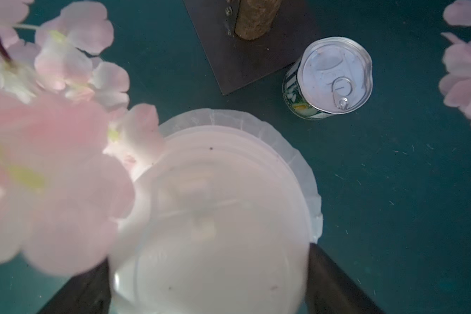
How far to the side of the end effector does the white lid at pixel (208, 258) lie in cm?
Right by 0.2 cm.
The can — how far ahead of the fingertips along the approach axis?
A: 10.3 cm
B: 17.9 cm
B
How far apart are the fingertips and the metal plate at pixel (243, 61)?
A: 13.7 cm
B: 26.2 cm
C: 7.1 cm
B
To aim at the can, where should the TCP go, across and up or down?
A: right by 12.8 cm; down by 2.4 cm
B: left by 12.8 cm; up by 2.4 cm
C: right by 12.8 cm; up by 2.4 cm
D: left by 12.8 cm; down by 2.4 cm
C
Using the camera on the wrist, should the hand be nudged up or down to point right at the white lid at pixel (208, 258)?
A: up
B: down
A
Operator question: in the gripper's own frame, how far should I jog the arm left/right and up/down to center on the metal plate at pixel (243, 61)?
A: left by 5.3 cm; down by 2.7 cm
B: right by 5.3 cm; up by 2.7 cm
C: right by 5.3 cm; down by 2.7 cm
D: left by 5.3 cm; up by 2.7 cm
B
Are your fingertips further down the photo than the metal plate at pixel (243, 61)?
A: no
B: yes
B
